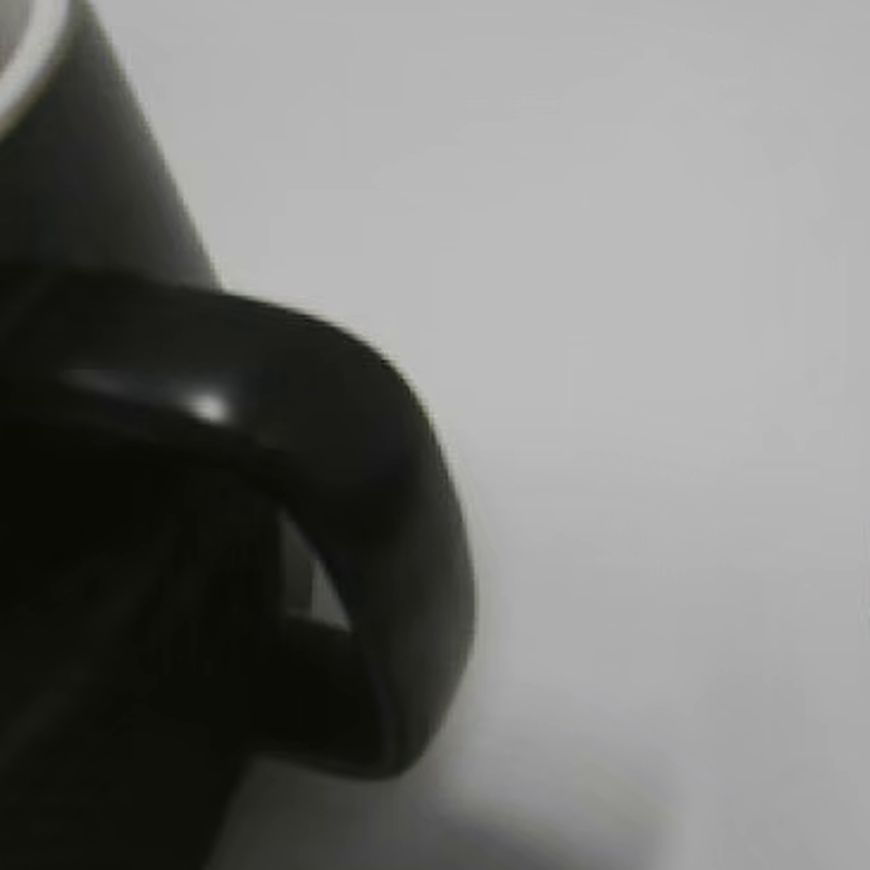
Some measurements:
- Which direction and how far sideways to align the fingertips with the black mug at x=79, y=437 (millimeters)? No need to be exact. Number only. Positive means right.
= -39
